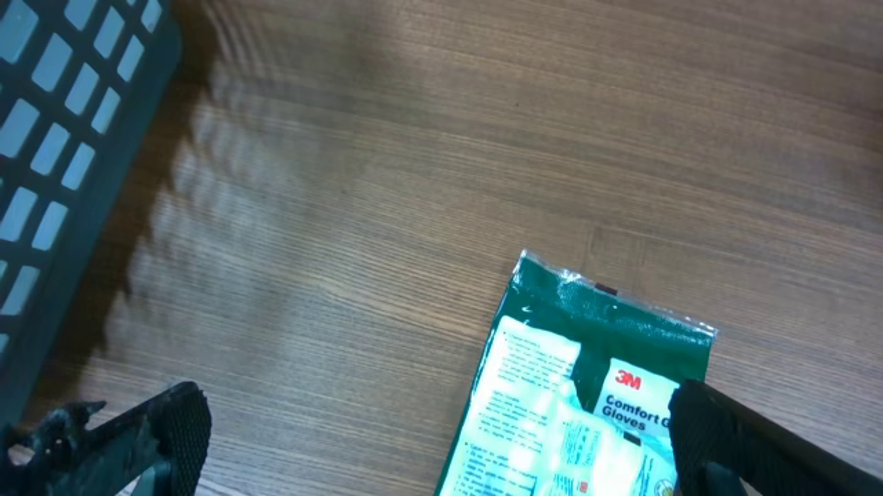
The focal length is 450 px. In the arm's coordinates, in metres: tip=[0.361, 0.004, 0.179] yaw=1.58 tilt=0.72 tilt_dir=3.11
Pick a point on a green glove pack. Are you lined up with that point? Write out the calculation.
Green glove pack: at (589, 357)
Spot straight below the gripper: (431, 382)
Error right in the image ≈ 0.097 m
Error up in the image ≈ 0.016 m
Image right, in the arm's axes = (cos(yaw), sin(yaw)) = (cos(1.58), sin(1.58)) = (-0.009, 1.000)
Image up, in the arm's axes = (-sin(yaw), cos(yaw)) = (-1.000, -0.009)
Move = error right * image right + error up * image up = 0.097 * (-0.009, 1.000) + 0.016 * (-1.000, -0.009) = (-0.017, 0.097) m
Goal = tip + move = (0.361, 0.004) + (-0.017, 0.097) = (0.344, 0.101) m
Distance to move = sqrt((-0.017)^2 + 0.097^2) = 0.098 m
Lined up (within 0.02 m)? 0.098 >= 0.02, so no
